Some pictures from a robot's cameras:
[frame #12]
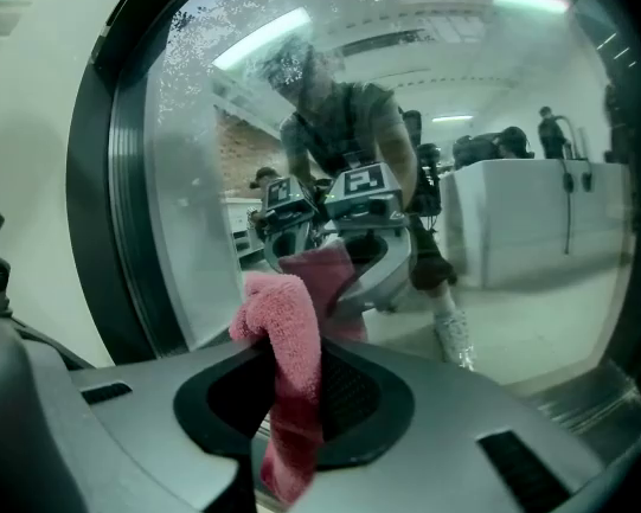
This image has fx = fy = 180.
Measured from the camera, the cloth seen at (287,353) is 76 millimeters away.
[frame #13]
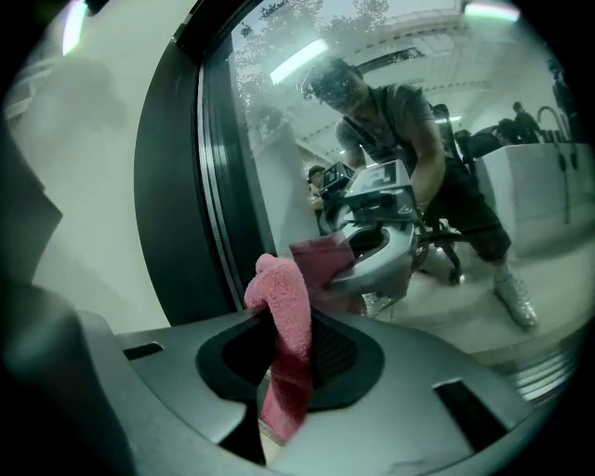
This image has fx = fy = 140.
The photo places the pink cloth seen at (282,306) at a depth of 76 millimeters.
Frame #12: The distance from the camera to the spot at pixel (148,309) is 285 millimeters.
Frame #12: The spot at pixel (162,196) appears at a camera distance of 330 millimeters.
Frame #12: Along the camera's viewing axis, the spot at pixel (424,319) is 583 millimeters out.
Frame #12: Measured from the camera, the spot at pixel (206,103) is 438 millimeters away.
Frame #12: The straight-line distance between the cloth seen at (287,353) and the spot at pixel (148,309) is 421 millimeters.
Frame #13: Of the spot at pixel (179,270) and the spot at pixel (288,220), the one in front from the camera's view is the spot at pixel (179,270).
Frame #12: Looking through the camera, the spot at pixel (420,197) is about 749 millimeters away.
